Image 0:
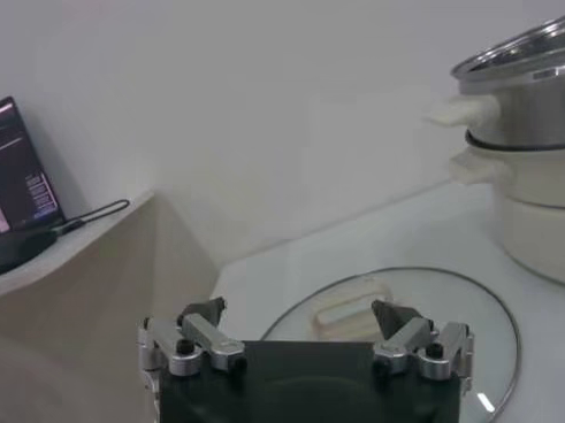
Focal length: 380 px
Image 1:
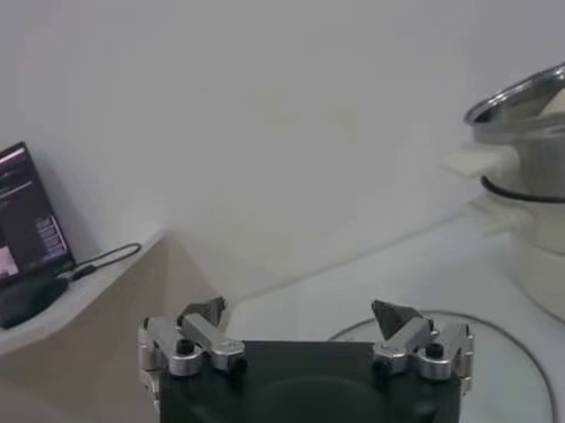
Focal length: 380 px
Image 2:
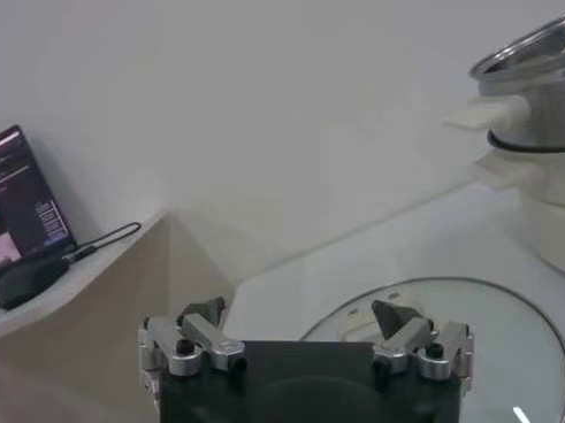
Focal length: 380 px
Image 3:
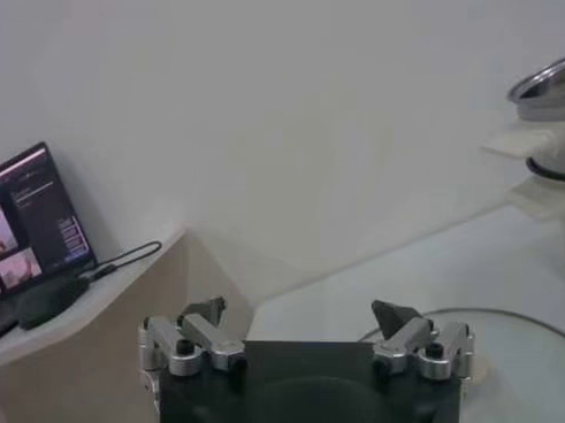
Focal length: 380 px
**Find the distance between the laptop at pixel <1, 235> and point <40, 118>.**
The distance is about 258 mm.

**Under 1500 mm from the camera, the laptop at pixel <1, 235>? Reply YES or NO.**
YES.

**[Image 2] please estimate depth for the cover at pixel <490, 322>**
About 363 mm.

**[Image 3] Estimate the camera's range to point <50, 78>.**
The depth is 703 mm.

